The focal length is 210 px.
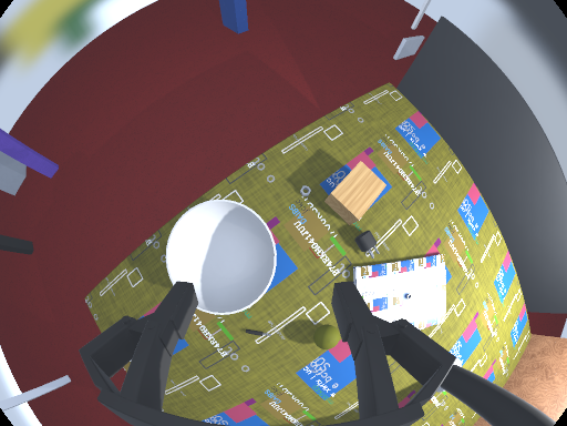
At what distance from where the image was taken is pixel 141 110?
4.133 feet

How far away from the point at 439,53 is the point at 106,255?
1.823 meters

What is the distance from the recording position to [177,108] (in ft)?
4.145

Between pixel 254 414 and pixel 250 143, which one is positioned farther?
pixel 250 143

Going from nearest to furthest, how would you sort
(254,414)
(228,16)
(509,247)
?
(254,414)
(509,247)
(228,16)

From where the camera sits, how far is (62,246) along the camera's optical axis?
0.995 m

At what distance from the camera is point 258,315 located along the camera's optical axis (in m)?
0.327

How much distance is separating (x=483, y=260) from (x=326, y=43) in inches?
78.90

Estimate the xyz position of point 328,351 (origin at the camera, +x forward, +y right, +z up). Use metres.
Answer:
(0.315, 0.079, -0.241)

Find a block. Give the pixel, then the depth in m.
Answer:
(356,193), 0.332 m

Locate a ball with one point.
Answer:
(326, 336)

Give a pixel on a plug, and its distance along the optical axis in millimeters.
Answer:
(367, 242), 334 millimeters

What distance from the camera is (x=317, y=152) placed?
397 millimetres

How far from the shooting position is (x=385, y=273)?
0.338 metres

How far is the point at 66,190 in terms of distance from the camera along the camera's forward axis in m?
1.094

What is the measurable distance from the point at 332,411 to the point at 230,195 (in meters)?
0.466

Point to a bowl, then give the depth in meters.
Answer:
[223, 255], 0.343 meters

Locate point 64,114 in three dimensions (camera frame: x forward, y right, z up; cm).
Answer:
(127.2, -240.1, 107.6)

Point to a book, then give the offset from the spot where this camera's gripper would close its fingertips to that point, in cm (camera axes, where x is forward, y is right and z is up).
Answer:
(403, 281), offset (22.5, 23.1, -7.9)

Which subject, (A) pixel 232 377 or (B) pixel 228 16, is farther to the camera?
(B) pixel 228 16

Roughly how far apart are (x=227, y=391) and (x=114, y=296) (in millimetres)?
287

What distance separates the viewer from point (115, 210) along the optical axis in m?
1.083
